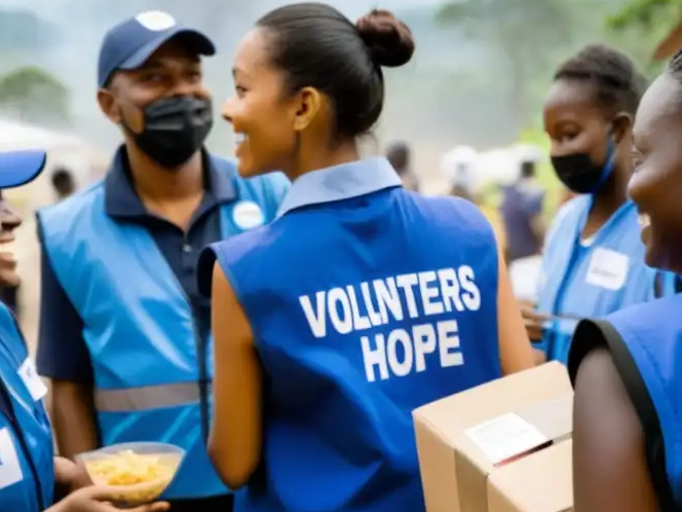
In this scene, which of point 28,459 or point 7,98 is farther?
point 7,98

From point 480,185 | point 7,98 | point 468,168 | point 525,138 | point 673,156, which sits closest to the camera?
point 673,156

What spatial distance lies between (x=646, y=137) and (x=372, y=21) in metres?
0.78

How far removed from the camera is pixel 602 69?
118 inches

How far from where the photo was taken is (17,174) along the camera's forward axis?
1945mm

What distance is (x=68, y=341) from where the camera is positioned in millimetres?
2445

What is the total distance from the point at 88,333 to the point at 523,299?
9.58ft

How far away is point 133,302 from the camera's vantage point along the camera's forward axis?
7.79 ft

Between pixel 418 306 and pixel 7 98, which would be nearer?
pixel 418 306

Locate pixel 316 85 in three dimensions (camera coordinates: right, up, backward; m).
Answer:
(-0.04, 0.30, -1.84)

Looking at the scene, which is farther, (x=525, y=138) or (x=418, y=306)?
(x=525, y=138)

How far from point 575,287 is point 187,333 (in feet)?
3.61

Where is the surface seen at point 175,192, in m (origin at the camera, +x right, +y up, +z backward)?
(-0.42, 0.16, -2.59)

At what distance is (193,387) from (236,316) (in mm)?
702

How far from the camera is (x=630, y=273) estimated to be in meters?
2.63

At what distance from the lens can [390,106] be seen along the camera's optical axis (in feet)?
209

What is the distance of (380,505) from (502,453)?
36cm

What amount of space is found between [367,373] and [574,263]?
4.43 ft

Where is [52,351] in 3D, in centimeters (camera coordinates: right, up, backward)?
(-69, -23, -246)

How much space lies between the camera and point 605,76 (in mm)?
2978

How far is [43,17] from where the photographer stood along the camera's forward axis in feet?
243

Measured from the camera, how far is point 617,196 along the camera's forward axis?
2928 mm

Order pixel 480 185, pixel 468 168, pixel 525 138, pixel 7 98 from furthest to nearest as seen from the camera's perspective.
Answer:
pixel 7 98
pixel 525 138
pixel 480 185
pixel 468 168
